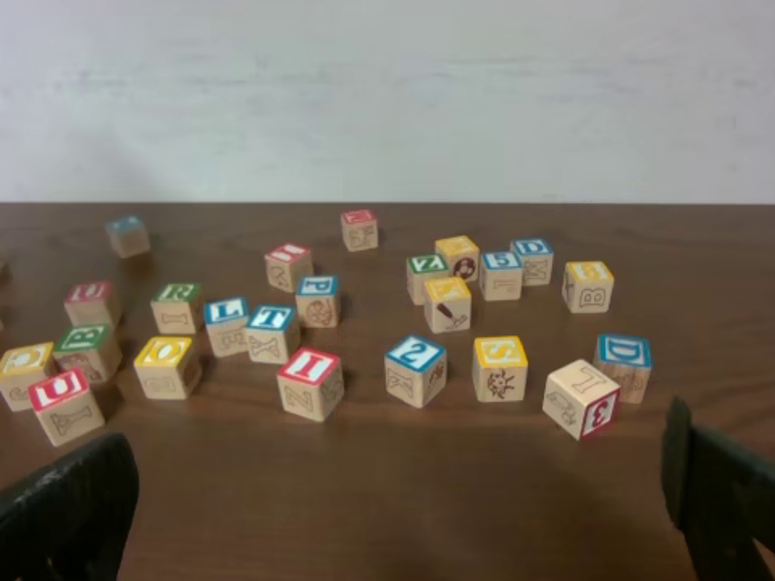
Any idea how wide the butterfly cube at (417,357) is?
Maybe 4.3 centimeters.
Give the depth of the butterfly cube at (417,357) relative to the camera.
Looks like 32.9 centimeters.
